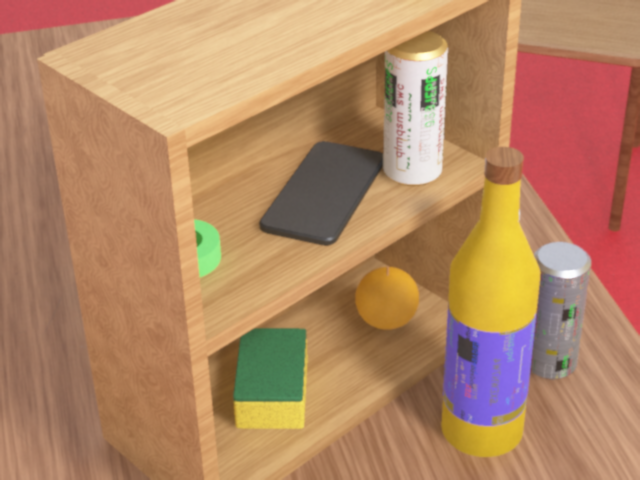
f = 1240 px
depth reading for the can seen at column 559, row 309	115.5 cm
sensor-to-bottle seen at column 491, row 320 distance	103.6 cm
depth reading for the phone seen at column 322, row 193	109.9 cm
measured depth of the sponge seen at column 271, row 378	114.0 cm
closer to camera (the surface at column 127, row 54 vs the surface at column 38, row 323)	the surface at column 127, row 54
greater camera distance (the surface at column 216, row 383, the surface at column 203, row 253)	the surface at column 216, row 383
